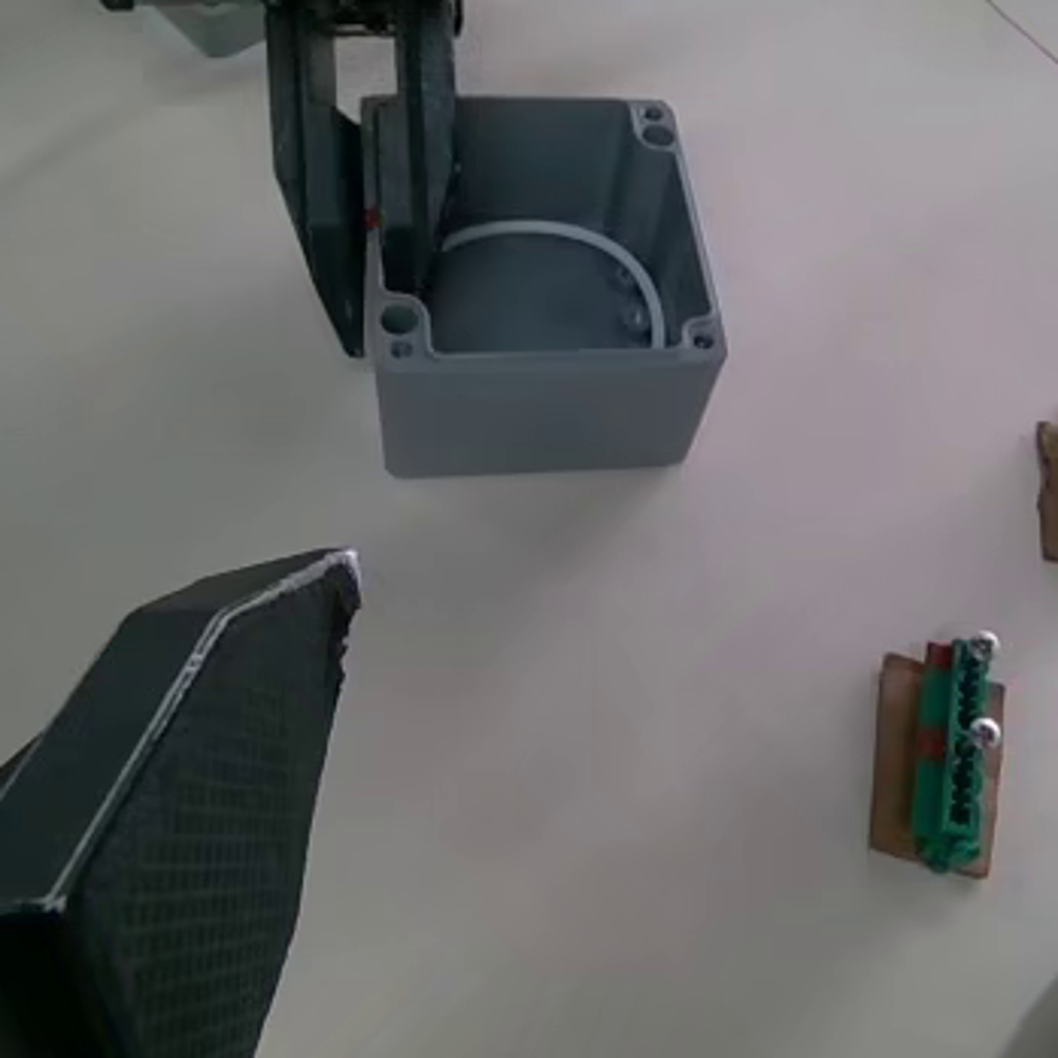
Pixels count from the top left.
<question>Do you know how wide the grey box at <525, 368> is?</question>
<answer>0.071 meters</answer>
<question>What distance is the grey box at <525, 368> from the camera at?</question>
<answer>0.233 meters</answer>
